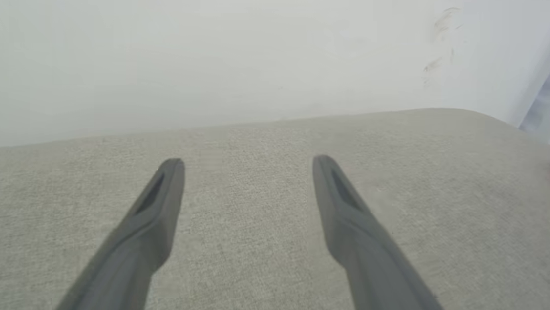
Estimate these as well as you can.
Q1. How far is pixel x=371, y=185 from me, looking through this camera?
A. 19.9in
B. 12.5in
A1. B

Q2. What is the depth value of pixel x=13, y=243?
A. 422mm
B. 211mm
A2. B

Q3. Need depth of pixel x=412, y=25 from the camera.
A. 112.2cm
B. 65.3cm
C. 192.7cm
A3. B

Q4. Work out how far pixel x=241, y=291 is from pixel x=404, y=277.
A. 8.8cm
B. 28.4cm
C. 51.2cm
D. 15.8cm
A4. D

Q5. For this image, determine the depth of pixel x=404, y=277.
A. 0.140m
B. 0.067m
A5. B

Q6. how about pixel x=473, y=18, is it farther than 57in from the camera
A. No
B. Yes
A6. A

